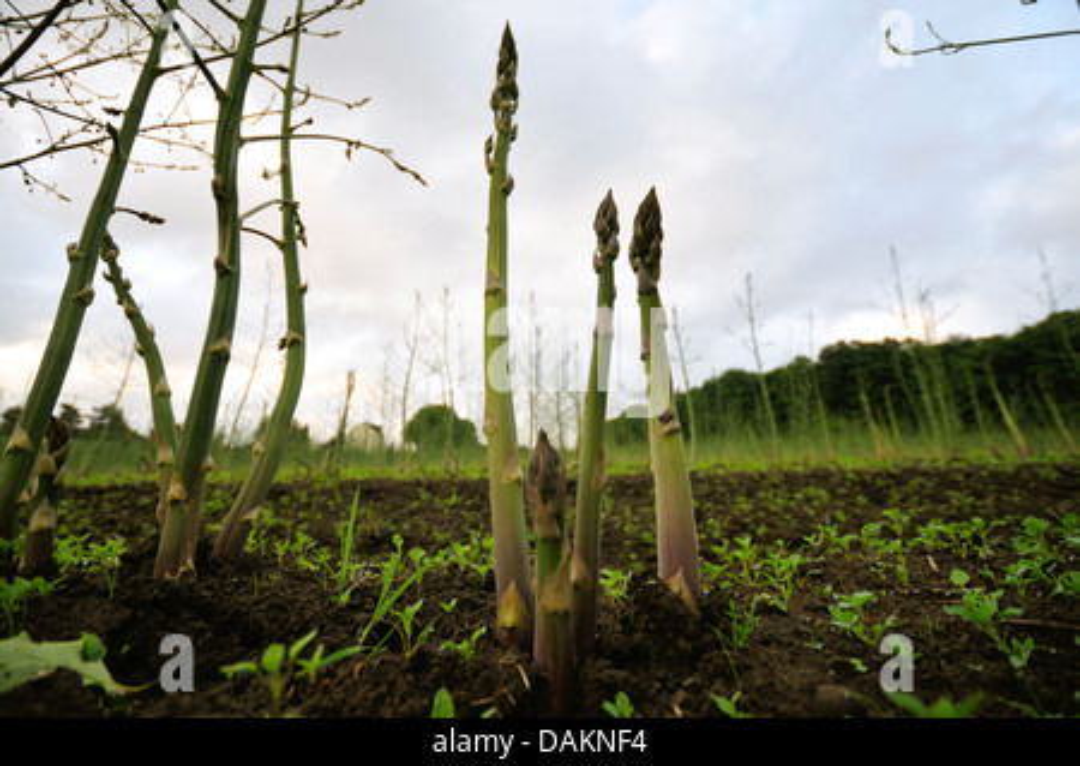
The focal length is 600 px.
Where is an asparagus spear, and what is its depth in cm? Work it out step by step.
Location: (498, 375)
Endpoints: (507, 25), (507, 644)
Apparent size = 644 − 25 = 619 px
True size ≈ 26.5 cm
Distance from the camera = focal length × true size / apparent size = 600 × 26.5 / 619 = 25.7 cm
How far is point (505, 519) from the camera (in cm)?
25.9
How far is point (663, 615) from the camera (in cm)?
25.8
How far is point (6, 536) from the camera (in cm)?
31.4
